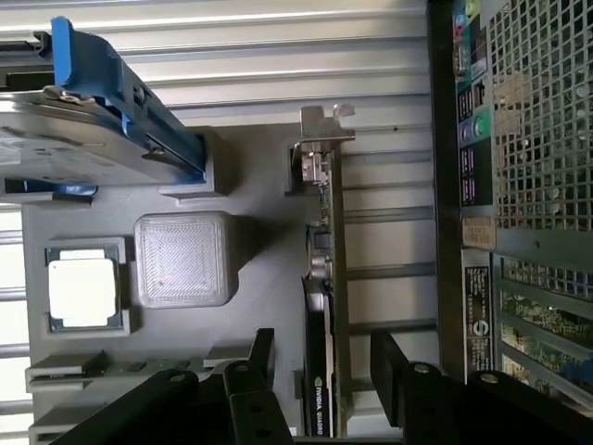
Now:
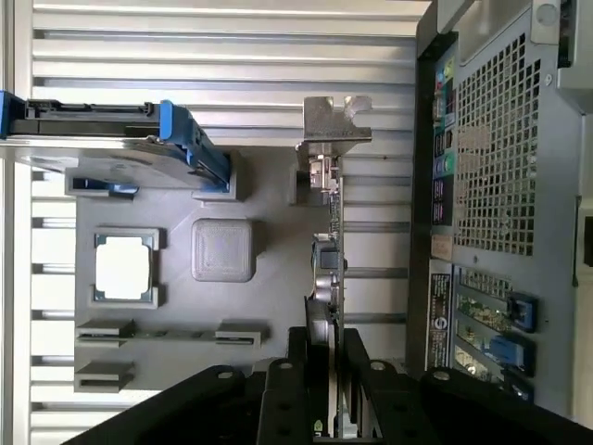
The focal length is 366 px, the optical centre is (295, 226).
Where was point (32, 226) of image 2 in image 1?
out of view
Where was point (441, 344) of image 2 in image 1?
[483, 354]
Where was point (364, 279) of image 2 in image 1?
[380, 279]
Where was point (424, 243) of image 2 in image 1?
[454, 230]
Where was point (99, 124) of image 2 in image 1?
out of view
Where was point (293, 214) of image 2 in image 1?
[290, 206]
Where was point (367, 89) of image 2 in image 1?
[368, 47]
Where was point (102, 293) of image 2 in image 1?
[60, 321]
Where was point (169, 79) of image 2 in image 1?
[125, 53]
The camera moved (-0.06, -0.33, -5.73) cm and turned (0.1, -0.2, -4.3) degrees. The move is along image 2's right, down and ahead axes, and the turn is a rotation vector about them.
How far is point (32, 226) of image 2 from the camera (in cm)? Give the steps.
Match in image 1: out of view, so can't triangulate
Estimated depth ≈ 31.1 cm
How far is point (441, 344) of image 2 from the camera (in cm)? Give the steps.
Match in image 1: (483, 354)
Lens distortion: small
Without the rotation = (483, 354) rotated by (-0.1, 0.2, 4.3) degrees = (475, 369)
Shift in x = 475 - 441 = 34 px
Pixels from centre = 475 - 295 = 180 px
Depth = (focal length × move right - pixels from centre × move ahead) / shift = (366 × (-0.06) - 180 × (-5.73)) / 34 = (-21.96 - (-1031.4)) / 34 = 1009.44 / 34 = 29.7 cm
